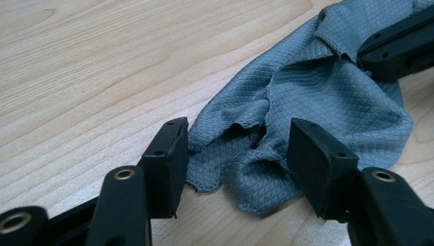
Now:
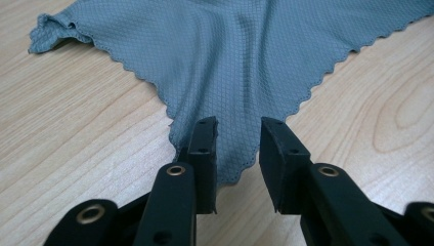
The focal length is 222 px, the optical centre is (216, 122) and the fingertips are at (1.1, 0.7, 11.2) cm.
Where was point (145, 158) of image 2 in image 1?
[145, 139]
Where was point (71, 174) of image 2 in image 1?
[63, 146]
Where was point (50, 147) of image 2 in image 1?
[46, 116]
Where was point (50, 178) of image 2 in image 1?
[39, 147]
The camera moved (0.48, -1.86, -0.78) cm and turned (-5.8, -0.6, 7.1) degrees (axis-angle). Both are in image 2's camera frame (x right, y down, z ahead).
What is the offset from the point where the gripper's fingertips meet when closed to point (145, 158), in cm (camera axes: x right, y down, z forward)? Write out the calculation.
Same point in image 1: (145, 139)
Lens distortion: small
Without the rotation = (145, 139) rotated by (5.8, 0.6, -7.1) degrees = (149, 125)
Shift in y = 125 − 158 = -33 px
Pixels from centre = 125 − 122 = 3 px
Depth = (focal length × move down − pixels from centre × move ahead) / shift = (222 × (-1.86) − 3 × (-0.78)) / (-33) = (-412.92 − (-2.34)) / (-33) = -410.58 / (-33) = 12.4 cm
Right of the camera = (x − centre x) × depth / focal length = (145 − 216) × 12.4 / 222 = -4.0 cm
Down from the camera = (y − centre y) × depth / focal length = (158 − 122) × 12.4 / 222 = 2.0 cm
Offset = (right, down, depth) − fingertips = (-4.0, 2.0, 12.4) − (1.1, 0.7, 11.2) = (-5.1, 1.3, 1.2) cm
Between the fingers? no
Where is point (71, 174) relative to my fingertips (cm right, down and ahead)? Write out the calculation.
Same point in image 1: (63, 146)
Lens distortion: small
Without the rotation = (63, 146) rotated by (5.8, 0.6, -7.1) degrees = (71, 142)
Shift in y = 142 − 174 = -32 px
Pixels from centre = 142 − 122 = 20 px
Depth = (focal length × move down − pixels from centre × move ahead) / shift = (222 × (-1.86) − 20 × (-0.78)) / (-32) = (-412.92 − (-15.6)) / (-32) = -397.32 / (-32) = 12.4 cm
Right of the camera = (x − centre x) × depth / focal length = (71 − 216) × 12.4 / 222 = -8.1 cm
Down from the camera = (y − centre y) × depth / focal length = (174 − 122) × 12.4 / 222 = 2.9 cm
Offset = (right, down, depth) − fingertips = (-8.1, 2.9, 12.4) − (1.1, 0.7, 11.2) = (-9.2, 2.2, 1.2) cm
Between the fingers? no
